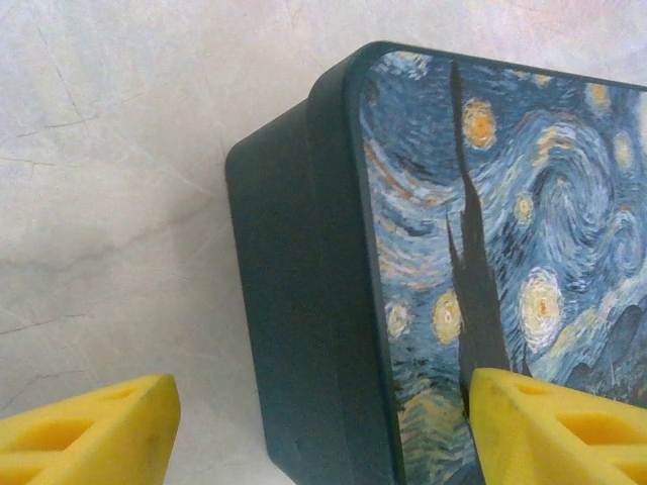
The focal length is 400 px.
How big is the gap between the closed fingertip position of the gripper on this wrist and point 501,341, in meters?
0.047

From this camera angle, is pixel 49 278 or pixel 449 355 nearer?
pixel 449 355

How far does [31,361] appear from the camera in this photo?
0.107 m

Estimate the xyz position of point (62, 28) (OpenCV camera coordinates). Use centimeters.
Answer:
(-7.4, -6.2, 11.3)

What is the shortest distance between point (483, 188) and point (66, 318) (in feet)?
0.386

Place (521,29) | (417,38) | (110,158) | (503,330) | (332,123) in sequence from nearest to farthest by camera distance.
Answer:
1. (332,123)
2. (503,330)
3. (110,158)
4. (417,38)
5. (521,29)

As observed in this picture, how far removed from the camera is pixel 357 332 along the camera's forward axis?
81mm

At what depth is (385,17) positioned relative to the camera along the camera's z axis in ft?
0.598

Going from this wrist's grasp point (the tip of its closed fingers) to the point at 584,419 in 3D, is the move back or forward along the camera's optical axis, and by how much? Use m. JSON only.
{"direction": "back", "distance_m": 0.023}

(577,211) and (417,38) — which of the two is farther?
(417,38)

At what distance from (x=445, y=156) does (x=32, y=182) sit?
0.357 ft

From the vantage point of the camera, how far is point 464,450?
0.091m

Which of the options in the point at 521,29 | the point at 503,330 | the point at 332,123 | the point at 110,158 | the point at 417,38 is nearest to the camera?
the point at 332,123

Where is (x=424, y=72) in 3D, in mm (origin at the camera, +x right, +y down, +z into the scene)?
(23, -37, 85)

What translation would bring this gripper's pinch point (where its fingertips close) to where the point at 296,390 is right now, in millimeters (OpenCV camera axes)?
(-7, 6, 19)

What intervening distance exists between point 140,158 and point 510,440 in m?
0.122

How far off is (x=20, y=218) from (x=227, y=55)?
8.4 cm

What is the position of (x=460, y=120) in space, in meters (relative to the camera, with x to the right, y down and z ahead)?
(0.033, -0.028, 0.091)

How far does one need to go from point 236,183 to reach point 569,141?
4.04 inches

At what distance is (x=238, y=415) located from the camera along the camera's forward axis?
0.138 metres

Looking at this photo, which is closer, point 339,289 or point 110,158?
point 339,289

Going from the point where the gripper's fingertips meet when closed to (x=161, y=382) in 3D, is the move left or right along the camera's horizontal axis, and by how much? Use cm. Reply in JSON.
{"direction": "left", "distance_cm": 3.4}

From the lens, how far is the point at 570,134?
0.117m

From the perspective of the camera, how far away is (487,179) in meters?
0.095

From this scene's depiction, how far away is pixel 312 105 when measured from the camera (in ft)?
0.270

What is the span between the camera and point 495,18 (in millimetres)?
230

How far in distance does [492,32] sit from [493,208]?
0.184 metres
